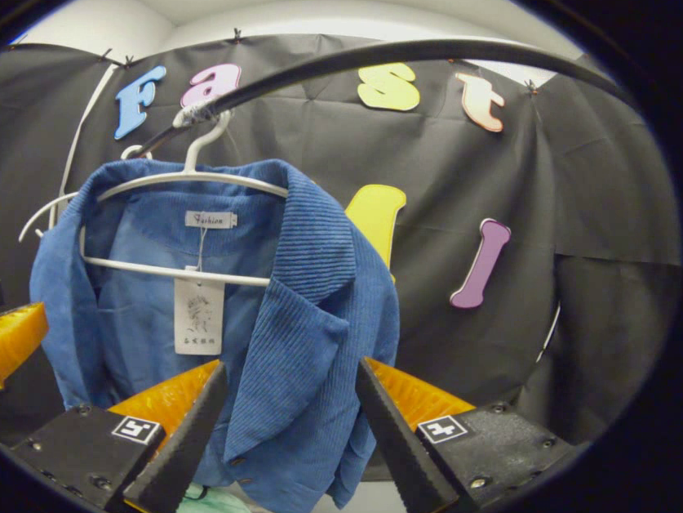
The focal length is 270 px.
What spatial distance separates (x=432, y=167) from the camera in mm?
665

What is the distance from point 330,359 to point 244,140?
26.92 inches

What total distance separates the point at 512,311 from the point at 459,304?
0.226 m

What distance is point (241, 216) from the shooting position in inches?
8.57

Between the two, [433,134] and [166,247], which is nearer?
[166,247]

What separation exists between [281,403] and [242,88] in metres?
0.284

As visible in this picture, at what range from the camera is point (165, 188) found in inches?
7.97

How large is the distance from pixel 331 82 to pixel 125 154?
66.0 cm

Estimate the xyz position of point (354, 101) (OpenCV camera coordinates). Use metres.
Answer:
(0.065, -0.527, 0.666)

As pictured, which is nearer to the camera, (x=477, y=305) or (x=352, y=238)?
(x=352, y=238)

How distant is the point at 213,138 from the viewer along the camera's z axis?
0.200 meters

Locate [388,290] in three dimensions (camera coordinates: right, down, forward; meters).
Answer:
(0.040, 0.031, 0.214)

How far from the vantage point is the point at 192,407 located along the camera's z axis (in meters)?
0.080

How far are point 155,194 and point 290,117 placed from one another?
1.940 feet

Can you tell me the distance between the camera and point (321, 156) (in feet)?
2.122

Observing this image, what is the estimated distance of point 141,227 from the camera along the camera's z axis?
20.5cm

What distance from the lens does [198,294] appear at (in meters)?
0.219

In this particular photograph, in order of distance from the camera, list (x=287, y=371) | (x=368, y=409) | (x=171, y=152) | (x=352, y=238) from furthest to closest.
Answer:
(x=171, y=152) > (x=352, y=238) > (x=287, y=371) > (x=368, y=409)

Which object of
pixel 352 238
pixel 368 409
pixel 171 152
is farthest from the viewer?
pixel 171 152

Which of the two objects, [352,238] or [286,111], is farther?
[286,111]

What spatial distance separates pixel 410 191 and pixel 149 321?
64.7 cm

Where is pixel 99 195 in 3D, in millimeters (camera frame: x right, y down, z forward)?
(-233, -73, 169)

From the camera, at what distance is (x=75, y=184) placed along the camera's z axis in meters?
0.498
